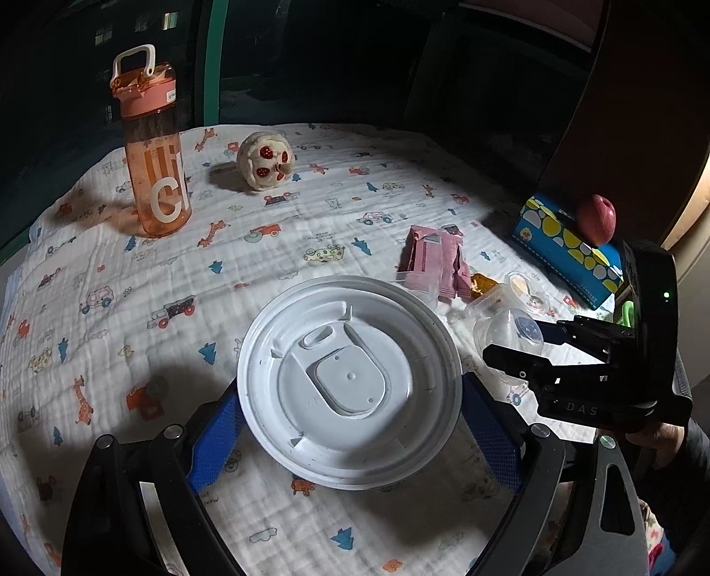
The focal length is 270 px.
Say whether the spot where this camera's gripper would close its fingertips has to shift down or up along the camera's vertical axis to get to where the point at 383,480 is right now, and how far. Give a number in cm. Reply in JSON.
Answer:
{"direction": "down", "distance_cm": 3.4}

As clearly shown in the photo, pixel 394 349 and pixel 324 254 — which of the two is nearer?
pixel 394 349

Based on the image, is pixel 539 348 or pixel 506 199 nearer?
pixel 539 348

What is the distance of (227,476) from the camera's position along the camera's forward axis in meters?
0.148

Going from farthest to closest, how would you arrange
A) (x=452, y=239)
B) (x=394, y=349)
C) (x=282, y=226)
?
(x=452, y=239) > (x=282, y=226) > (x=394, y=349)

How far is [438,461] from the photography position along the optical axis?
18.1cm

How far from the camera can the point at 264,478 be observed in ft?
0.504

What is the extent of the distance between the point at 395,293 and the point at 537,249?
0.410 meters

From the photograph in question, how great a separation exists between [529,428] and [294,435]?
0.088 metres

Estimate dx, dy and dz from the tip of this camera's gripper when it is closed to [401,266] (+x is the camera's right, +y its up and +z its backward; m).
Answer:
(0.056, 0.076, -0.186)

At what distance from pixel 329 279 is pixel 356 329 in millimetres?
27

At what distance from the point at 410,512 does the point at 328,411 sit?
0.420 feet

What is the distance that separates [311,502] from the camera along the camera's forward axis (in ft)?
0.489

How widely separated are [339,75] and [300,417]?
2.292 ft

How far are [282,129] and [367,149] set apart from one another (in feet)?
0.650

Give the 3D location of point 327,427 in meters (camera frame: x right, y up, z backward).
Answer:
(-0.011, -0.052, -0.104)

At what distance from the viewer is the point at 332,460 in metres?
0.095

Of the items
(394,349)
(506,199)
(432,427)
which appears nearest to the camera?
(432,427)

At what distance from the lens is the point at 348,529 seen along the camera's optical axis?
140 millimetres

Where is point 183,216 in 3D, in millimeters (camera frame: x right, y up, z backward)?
(-215, 108, -284)

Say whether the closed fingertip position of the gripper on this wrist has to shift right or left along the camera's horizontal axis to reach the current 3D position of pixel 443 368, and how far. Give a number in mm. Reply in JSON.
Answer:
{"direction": "right", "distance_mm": 40}

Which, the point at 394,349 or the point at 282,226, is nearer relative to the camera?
the point at 394,349

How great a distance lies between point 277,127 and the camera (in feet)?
1.609

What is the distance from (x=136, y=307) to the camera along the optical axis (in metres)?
0.210

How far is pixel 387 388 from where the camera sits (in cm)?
11.6

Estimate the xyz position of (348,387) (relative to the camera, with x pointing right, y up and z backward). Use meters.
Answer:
(-0.003, -0.037, -0.113)

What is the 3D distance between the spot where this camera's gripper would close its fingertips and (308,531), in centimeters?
12.5
